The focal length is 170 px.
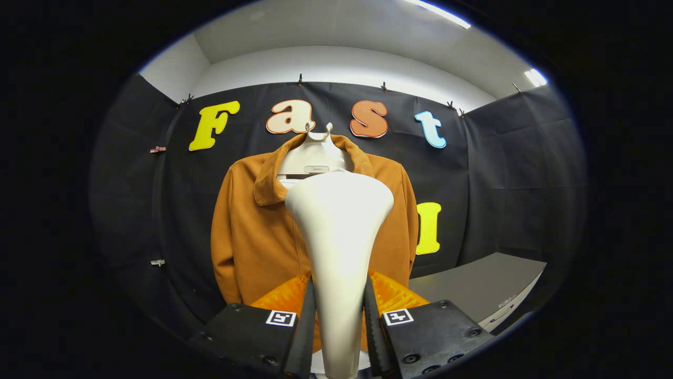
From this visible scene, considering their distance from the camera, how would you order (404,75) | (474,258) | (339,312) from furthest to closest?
(404,75) → (474,258) → (339,312)

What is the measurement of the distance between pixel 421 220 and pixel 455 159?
20.33 inches

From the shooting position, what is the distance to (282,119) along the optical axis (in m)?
0.71

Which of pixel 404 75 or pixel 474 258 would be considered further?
pixel 404 75

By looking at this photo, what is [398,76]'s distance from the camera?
3.028 feet

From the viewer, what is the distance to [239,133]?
68.8cm

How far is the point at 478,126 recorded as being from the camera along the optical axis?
84.9cm

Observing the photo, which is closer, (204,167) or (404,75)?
(204,167)

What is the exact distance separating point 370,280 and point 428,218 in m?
0.85

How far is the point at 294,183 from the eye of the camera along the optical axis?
293mm

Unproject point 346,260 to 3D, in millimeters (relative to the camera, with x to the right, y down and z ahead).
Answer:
(4, 48, 108)

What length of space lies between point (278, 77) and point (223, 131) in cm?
51.0

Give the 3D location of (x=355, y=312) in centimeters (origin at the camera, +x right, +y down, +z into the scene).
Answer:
(1.0, 9.2, 9.4)

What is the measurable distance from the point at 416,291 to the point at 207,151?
1083mm

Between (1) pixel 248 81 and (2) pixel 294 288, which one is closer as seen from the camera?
(2) pixel 294 288

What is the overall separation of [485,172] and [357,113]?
0.90 m

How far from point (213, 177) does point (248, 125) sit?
0.34m

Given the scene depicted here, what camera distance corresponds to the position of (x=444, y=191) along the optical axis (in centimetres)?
86.0

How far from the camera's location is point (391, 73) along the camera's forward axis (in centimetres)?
91.7

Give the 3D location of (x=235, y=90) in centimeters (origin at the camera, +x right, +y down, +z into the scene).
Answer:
(-62.5, -72.6, 68.9)

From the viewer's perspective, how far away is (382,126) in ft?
2.63

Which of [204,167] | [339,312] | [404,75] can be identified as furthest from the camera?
[404,75]

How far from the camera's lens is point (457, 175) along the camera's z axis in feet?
2.92
